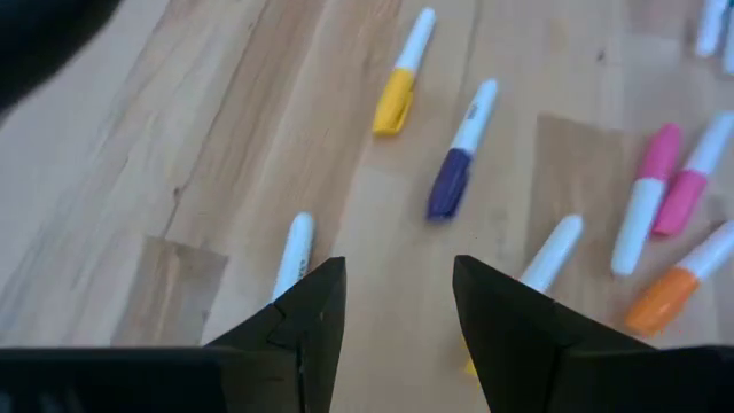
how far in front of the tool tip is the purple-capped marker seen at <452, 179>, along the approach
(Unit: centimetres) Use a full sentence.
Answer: Depth-wise, along the approach, the purple-capped marker seen at <452, 179> lies in front of the fingers by 7.2 cm.
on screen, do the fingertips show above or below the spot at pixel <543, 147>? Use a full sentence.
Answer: In the shot, the fingertips are below the spot at pixel <543, 147>.
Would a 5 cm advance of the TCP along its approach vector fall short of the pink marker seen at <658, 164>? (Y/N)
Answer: Y
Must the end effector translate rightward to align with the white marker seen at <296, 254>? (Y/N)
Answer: N
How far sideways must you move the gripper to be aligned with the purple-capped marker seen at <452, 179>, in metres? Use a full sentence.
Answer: The horizontal offset in the image from the tool tip to the purple-capped marker seen at <452, 179> is 0.028 m to the right.
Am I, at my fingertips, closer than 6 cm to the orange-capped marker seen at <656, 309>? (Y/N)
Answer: N
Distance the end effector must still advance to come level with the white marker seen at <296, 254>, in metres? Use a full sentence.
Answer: The along-axis distance from the fingertips to the white marker seen at <296, 254> works out to 0.046 m.
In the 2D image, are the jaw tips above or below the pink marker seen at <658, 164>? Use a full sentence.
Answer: The jaw tips appear below the pink marker seen at <658, 164> in the 2D image.
